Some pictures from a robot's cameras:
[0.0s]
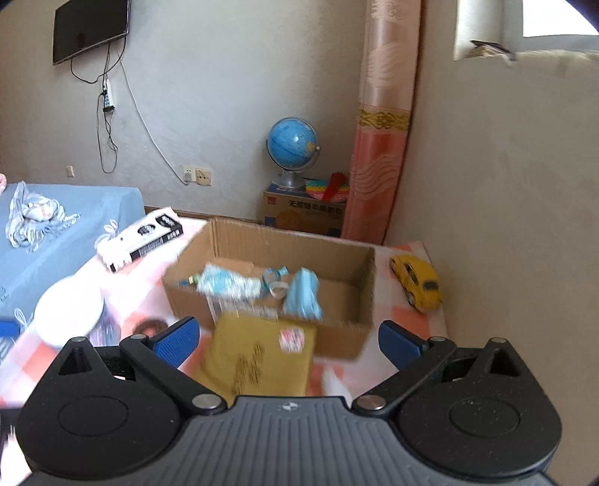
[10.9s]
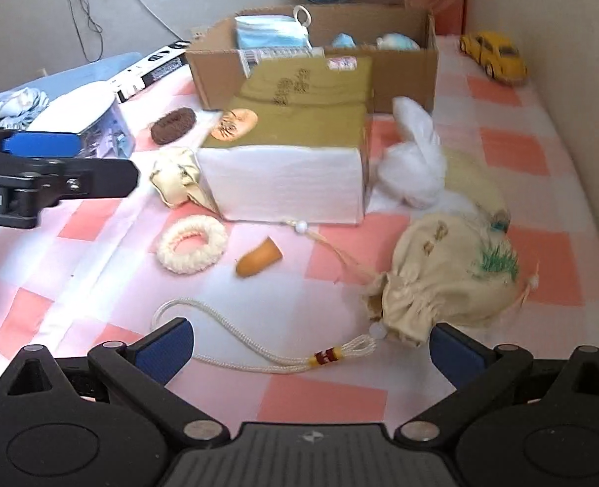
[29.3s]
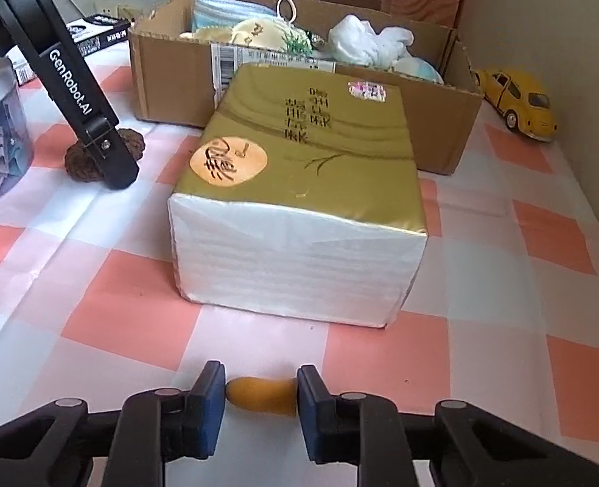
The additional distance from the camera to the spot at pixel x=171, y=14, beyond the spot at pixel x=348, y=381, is 0.133 meters.
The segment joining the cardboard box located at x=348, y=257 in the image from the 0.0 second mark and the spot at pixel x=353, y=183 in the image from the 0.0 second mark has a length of 0.550 meters.
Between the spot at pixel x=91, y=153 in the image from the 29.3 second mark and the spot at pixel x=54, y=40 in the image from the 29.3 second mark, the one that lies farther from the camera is the spot at pixel x=91, y=153 in the image from the 29.3 second mark.
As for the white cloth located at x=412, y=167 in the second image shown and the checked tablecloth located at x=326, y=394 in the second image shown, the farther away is the white cloth.
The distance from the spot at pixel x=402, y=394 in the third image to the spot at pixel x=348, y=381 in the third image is 0.023 meters.
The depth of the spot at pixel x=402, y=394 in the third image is 0.175 meters.
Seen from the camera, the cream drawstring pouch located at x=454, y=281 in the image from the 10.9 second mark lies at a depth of 0.158 meters.
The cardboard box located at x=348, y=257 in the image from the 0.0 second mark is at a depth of 0.363 meters.
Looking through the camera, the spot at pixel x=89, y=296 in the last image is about 0.192 meters away.
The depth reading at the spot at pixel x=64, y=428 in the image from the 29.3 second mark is 0.071 meters.
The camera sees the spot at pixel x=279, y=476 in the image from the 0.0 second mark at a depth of 0.034 meters.
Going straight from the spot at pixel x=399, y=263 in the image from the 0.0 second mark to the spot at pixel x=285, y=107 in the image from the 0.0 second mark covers 0.972 meters.
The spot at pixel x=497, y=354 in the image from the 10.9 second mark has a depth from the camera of 0.086 meters.
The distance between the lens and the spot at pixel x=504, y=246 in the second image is 0.167 meters.
